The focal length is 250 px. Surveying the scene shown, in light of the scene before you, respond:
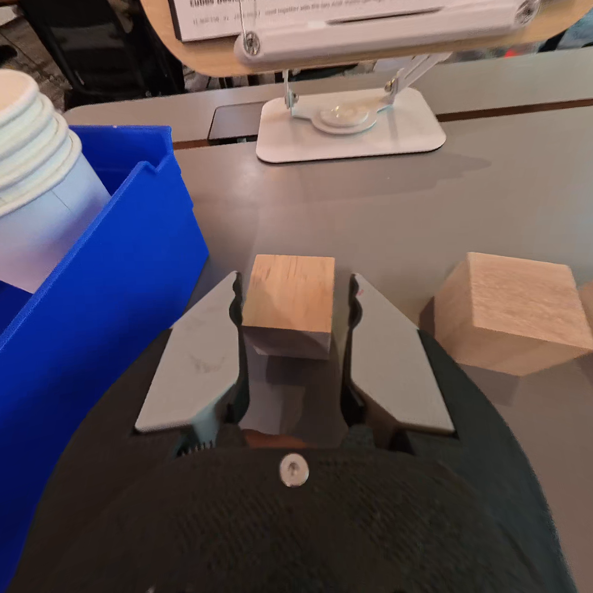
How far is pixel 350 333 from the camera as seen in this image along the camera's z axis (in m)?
0.091

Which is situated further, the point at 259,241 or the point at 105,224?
the point at 259,241

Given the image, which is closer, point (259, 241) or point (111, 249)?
point (111, 249)

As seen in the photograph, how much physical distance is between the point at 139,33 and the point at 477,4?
191.8 centimetres

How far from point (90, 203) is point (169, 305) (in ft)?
0.244

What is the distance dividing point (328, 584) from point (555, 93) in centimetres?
54.3

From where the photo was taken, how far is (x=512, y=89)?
34.4 centimetres

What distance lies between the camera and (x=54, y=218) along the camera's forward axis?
0.120 m

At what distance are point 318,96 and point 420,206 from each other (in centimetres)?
25.8

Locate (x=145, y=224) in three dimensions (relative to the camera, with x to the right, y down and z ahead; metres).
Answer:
(-0.084, -0.040, 0.138)

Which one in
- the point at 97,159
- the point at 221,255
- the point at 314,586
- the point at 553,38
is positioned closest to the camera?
the point at 314,586

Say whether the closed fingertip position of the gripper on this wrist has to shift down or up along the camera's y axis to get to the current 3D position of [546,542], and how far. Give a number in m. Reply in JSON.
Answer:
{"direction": "down", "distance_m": 0.058}

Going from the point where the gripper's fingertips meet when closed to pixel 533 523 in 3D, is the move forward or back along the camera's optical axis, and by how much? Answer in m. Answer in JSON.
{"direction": "back", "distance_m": 0.107}

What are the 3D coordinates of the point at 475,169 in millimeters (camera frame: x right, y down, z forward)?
(190, -135, 264)

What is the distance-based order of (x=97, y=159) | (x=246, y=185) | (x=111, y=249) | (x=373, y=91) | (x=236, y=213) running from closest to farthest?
1. (x=111, y=249)
2. (x=97, y=159)
3. (x=236, y=213)
4. (x=246, y=185)
5. (x=373, y=91)

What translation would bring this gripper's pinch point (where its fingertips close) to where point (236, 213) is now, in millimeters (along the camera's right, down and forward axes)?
(-63, -72, 106)

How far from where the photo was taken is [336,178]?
0.275 m

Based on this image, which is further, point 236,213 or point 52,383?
point 236,213

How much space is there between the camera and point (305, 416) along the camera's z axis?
0.510 ft

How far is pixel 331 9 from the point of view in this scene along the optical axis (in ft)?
0.579

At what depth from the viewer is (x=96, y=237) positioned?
0.107 m

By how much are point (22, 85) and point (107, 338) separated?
118 millimetres

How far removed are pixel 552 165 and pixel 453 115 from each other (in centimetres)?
13.3

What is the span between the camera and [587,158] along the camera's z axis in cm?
25.7

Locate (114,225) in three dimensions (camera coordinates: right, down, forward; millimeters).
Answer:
(-85, -33, 117)

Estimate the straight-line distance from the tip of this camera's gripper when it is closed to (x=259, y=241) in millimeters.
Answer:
98

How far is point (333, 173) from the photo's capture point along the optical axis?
280mm
